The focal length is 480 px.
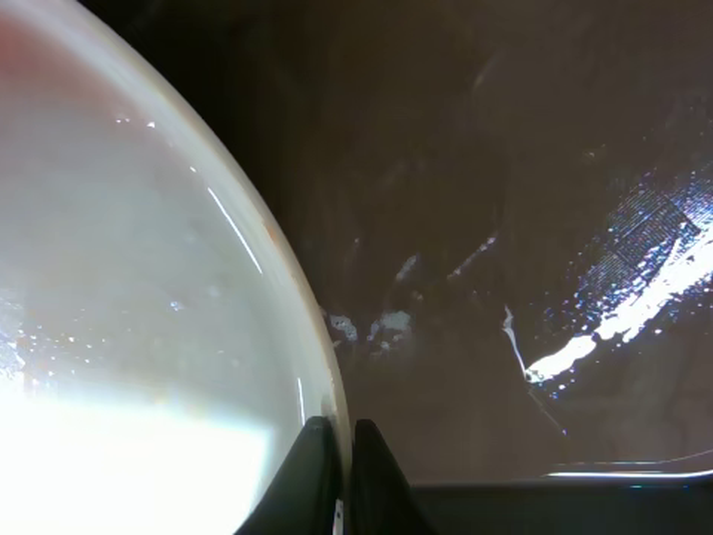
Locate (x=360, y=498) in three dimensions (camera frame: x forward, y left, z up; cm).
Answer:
(6.5, 0.0, -3.1)

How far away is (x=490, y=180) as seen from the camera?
0.301ft

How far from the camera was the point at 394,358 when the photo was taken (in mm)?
110

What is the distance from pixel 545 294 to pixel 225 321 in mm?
67

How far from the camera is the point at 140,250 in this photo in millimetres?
96

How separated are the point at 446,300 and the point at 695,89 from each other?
58 millimetres

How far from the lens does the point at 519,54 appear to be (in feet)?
0.27

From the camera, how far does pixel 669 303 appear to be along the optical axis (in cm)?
10.1

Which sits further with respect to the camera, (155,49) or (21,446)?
(21,446)

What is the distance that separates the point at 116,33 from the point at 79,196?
3.1cm

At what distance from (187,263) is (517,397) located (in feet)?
0.26

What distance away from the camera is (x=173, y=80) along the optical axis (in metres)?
0.09

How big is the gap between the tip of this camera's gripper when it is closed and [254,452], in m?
0.03

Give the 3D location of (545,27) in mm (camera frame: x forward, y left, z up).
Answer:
(80, -31, 40)

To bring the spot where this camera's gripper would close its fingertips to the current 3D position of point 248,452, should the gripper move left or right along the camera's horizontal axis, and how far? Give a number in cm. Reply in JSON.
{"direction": "left", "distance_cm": 2.2}

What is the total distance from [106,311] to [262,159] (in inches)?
1.87

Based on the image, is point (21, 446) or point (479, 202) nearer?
point (479, 202)

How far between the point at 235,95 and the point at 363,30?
1.00 inches

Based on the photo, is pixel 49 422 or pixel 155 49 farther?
pixel 49 422

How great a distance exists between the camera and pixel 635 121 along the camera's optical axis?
86 mm

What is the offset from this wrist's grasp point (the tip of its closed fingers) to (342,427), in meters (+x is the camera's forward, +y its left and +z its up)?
(0.004, 0.000, 0.002)

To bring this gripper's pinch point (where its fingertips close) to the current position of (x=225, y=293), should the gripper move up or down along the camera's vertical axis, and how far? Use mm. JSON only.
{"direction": "up", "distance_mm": 29}

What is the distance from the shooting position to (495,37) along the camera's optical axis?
81mm

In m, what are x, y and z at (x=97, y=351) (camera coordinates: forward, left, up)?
(0.105, 0.058, -0.019)

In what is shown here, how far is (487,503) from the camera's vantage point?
126 millimetres
